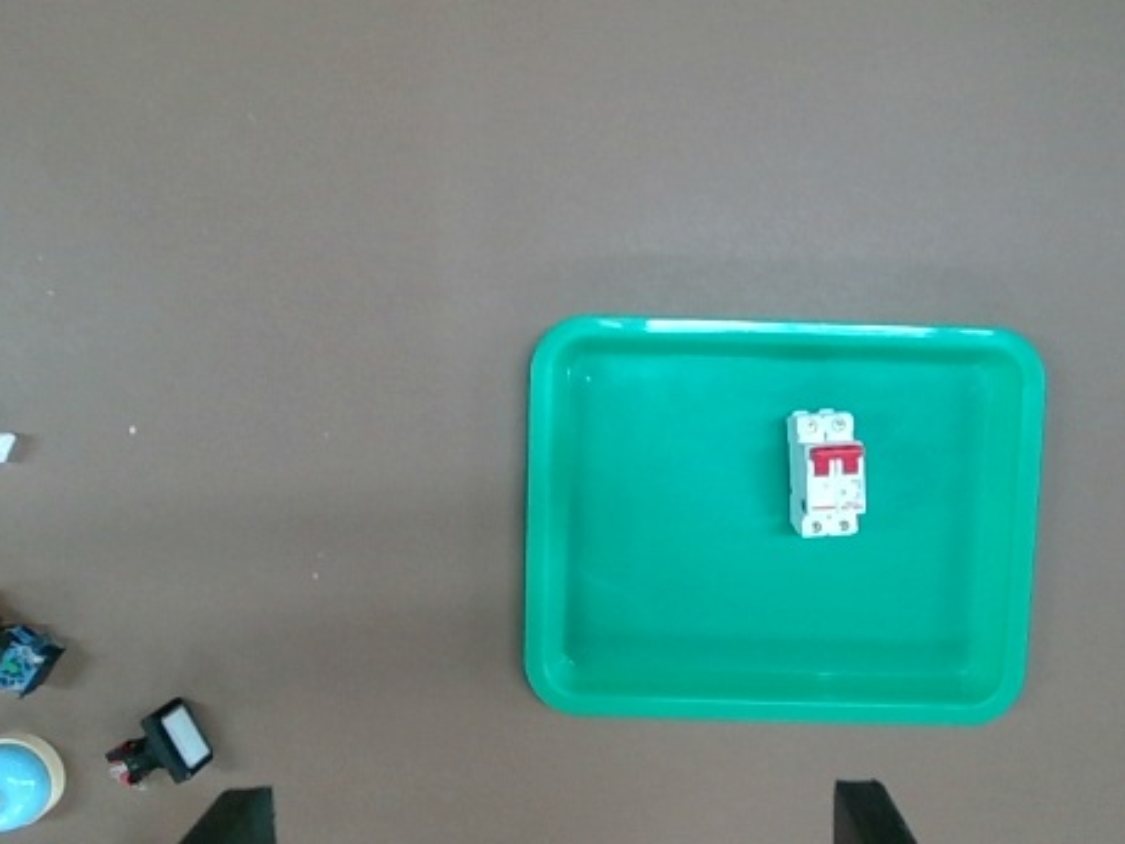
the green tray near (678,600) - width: 329 millimeters
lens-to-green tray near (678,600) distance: 649 millimeters
